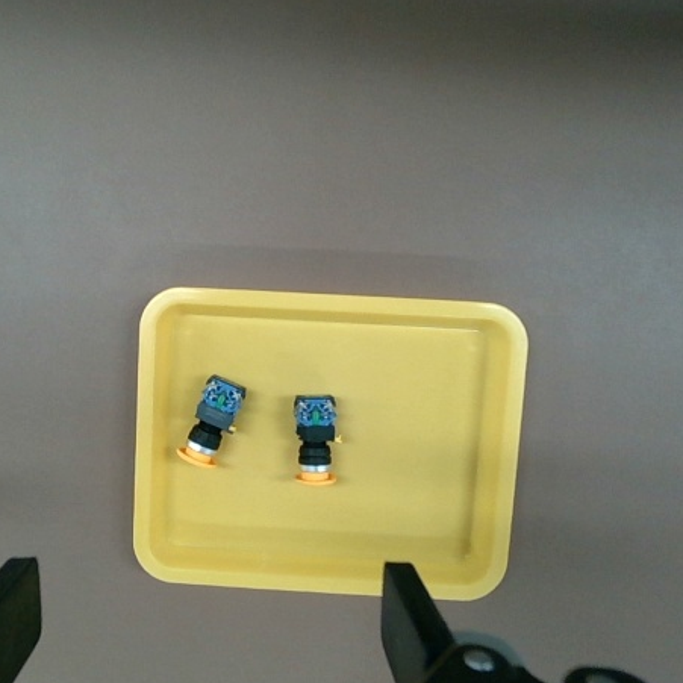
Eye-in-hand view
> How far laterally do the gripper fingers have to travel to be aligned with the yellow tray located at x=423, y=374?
16.5 centimetres right
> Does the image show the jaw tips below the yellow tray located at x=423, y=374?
yes
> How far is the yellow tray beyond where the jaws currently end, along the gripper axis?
36.8 centimetres
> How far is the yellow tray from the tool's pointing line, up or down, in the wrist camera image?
0.6 centimetres up
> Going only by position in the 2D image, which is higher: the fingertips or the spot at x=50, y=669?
the fingertips
